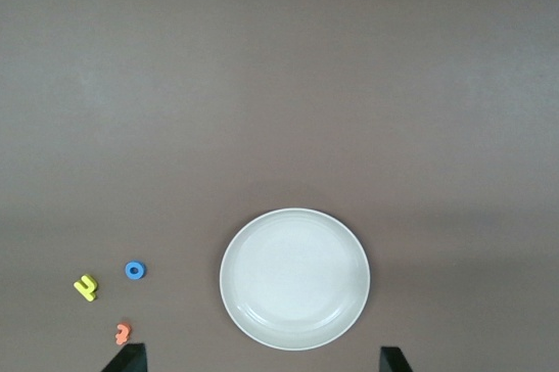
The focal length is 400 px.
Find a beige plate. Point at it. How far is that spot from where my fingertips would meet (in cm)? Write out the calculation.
Where the fingertips would meet: at (266, 355), depth ~ 16.4 cm
Beige plate: at (295, 280), depth ~ 54.2 cm
Forward = object depth - fingertip depth = 54.2 - 16.4 = 37.8 cm
Right of the fingertips ~ 1.5 cm
Down from the fingertips ~ 3.5 cm
Total distance = sqrt(forward**2 + right**2 + down**2) = sqrt(37.8**2 + 1.5**2 + 3.5**2) = 38.0 cm
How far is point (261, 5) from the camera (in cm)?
48.4
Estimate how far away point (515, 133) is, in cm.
51.1
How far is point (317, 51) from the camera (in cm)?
49.4
